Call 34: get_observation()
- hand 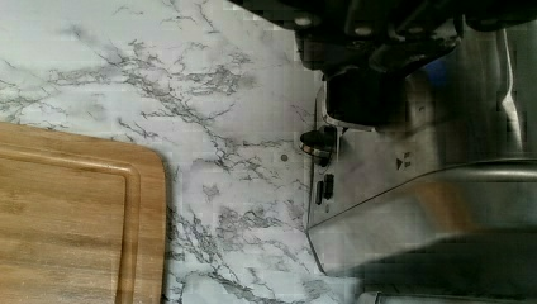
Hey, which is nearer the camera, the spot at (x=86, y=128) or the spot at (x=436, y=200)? spot at (x=436, y=200)
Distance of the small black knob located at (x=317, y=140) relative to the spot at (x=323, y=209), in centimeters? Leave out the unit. 4.6
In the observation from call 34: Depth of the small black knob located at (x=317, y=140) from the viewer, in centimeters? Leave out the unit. 25.8
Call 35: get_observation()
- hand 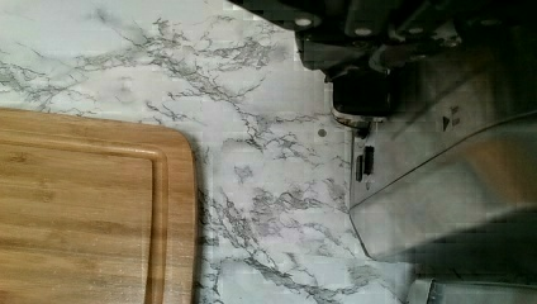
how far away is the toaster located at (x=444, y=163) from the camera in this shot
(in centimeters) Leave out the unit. 13.9
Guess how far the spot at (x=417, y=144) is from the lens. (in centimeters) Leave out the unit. 15.7
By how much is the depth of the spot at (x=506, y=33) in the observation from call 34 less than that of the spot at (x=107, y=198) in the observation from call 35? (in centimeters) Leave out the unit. 8.8
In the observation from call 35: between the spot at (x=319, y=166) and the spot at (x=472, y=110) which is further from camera spot at (x=319, y=166)
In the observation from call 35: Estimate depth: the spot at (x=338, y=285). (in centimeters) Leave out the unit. 25.0
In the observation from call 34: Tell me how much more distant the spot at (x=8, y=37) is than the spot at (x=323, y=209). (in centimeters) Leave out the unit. 5.1
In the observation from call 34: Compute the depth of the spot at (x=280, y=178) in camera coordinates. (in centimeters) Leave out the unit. 30.6
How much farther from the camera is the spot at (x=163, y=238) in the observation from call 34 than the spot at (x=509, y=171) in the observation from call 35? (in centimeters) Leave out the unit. 13.5
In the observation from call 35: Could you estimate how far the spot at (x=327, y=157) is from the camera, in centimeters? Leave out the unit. 27.9
